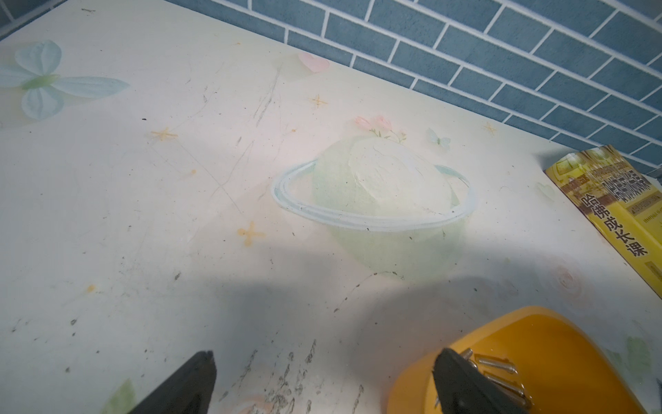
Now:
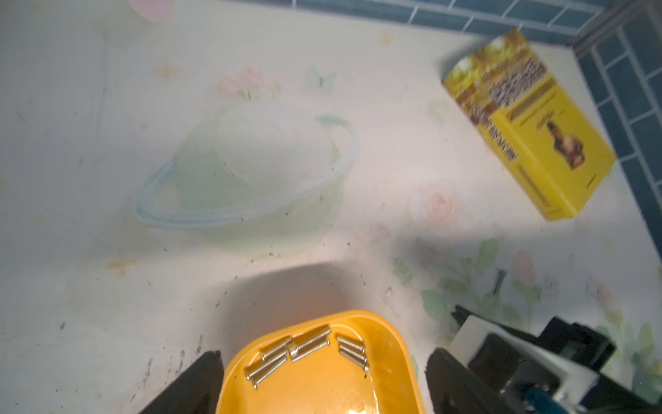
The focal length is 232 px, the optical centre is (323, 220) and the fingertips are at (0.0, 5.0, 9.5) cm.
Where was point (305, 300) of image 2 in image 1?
[431, 338]
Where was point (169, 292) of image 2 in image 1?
[289, 277]
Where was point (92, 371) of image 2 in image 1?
[189, 340]
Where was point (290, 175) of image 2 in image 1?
[414, 204]
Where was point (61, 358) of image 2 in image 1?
[163, 312]
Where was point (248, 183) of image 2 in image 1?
[375, 199]
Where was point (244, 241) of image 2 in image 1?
[369, 251]
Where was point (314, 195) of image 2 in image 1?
[437, 229]
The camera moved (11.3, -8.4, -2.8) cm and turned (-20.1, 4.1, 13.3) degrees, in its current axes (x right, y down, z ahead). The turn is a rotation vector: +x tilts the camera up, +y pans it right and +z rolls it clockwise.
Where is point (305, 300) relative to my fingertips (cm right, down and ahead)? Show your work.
In image 1: (431, 338)
Lens distortion: small
Corrected for the turn = (431, 338) rotated by (20.1, -4.1, -13.3) degrees = (416, 224)
Parallax in x = 416 - 305 = 111 px
Pixels from centre = 416 - 323 = 93 px
Depth = (focal length * move right - pixels from centre * move ahead) / parallax = (232 * 11.3 - 93 * (-2.8)) / 111 = (2621.6 - (-260.4)) / 111 = 2882 / 111 = 26.0 cm
Right of the camera: about -2.0 cm
Down from the camera: about 8.3 cm
From the fingertips = (right, down, depth) - fingertips = (-2.0, 8.3, 26.0) - (0.0, 5.0, 9.5) = (-2.0, 3.3, 16.5) cm
Is that point where the fingertips would close? no
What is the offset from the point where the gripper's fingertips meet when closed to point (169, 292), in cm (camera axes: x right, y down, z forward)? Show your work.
In image 1: (289, 277)
Lens distortion: small
Corrected for the turn = (289, 277) rotated by (20.1, -4.1, -13.3) degrees = (278, 203)
Parallax in x = 278 - 169 = 109 px
Pixels from centre = 278 - 323 = -45 px
Depth = (focal length * move right - pixels from centre * move ahead) / parallax = (232 * 11.3 - (-45) * (-2.8)) / 109 = (2621.6 - 126) / 109 = 2495.6 / 109 = 22.9 cm
Right of the camera: about -15.2 cm
Down from the camera: about 6.5 cm
From the fingertips = (right, down, depth) - fingertips = (-15.2, 6.5, 22.9) - (0.0, 5.0, 9.5) = (-15.2, 1.5, 13.4) cm
Is that point where the fingertips would close? no
